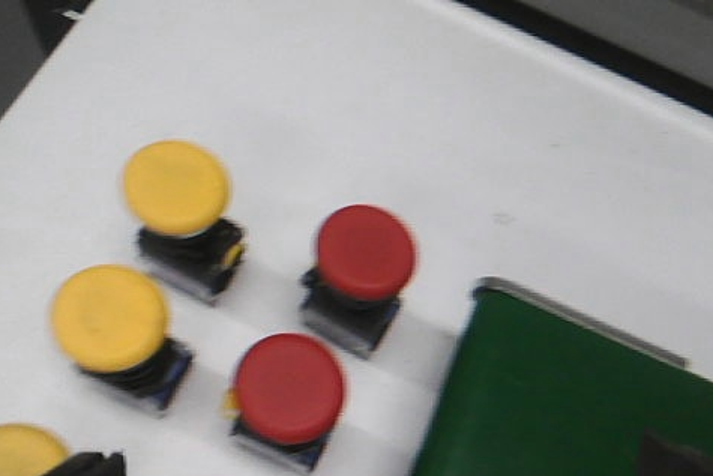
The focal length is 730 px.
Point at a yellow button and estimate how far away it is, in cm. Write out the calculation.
Position in the image: (174, 180)
Edge pixels: (139, 150), (211, 222)
Size in the image = √((211 − 139)² + (222 − 150)²) = 102 px
Actual size ≈ 3.8 cm
Distance from the camera = focal length × actual size ÷ size in the image = 730 × 3.8 ÷ 102 = 27.2 cm
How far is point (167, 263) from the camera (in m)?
0.303
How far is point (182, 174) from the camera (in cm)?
26.9
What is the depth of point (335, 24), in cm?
39.4
